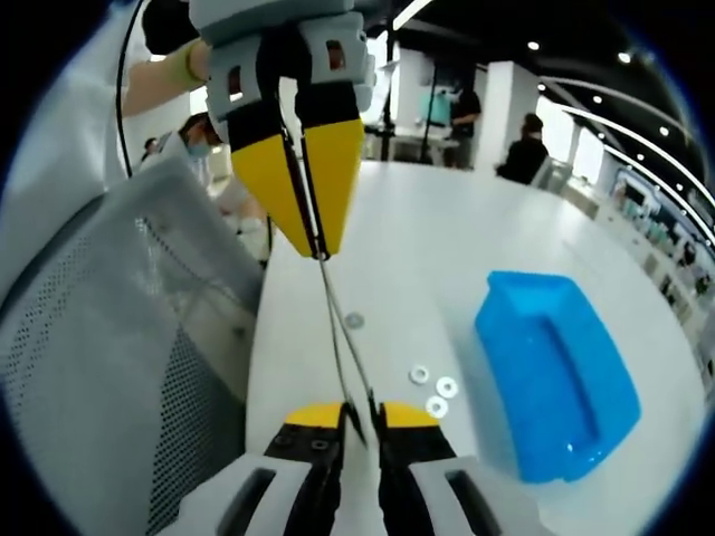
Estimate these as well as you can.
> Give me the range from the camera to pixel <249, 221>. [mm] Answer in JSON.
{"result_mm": 757}
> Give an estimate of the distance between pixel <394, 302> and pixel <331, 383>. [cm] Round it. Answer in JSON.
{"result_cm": 10}
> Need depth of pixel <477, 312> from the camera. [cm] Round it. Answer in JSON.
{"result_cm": 21}
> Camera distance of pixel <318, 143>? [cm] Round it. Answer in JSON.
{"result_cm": 7}
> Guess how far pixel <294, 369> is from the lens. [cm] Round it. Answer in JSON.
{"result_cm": 16}
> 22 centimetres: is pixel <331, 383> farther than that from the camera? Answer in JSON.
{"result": false}
